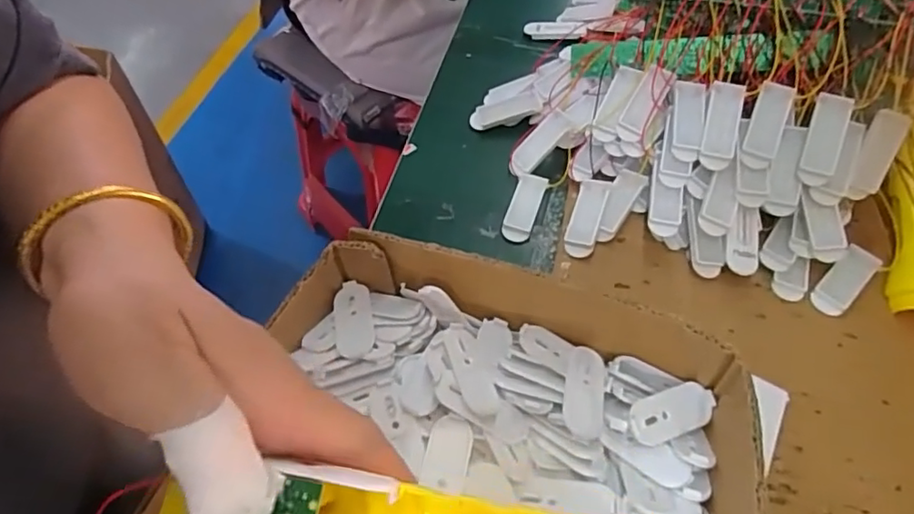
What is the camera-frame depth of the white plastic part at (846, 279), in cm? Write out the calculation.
Opposite edges: (868, 252), (820, 312)
Actual size across the line of sight ≈ 5.0 cm
Size in pixels = √((868 − 820)² + (312 − 252)²) = 77 px
Focal length ≈ 580 px
Depth = focal length × actual size / size in pixels = 580 × 5.0 / 77 = 37.7 cm
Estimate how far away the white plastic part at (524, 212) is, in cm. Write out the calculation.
Opposite edges: (535, 175), (512, 242)
Actual size across the line of sight ≈ 5.2 cm
Size in pixels = √((535 − 512)² + (242 − 175)²) = 71 px
Depth = focal length × actual size / size in pixels = 580 × 5.2 / 71 = 42.5 cm
